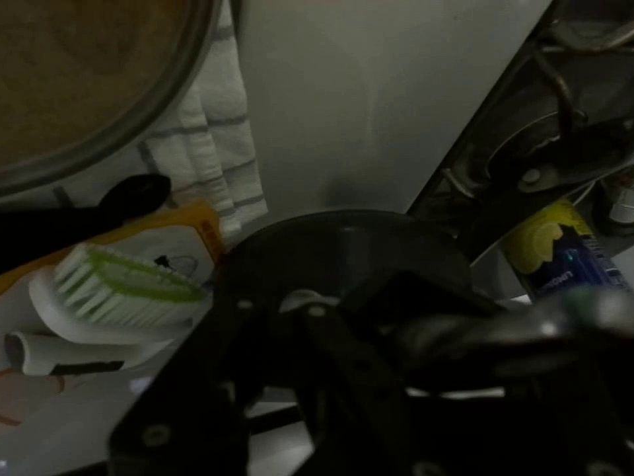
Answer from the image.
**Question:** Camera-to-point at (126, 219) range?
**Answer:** approximately 213 mm

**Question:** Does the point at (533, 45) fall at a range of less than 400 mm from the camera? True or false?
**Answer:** true

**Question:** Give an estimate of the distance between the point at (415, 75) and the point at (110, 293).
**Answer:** approximately 190 mm

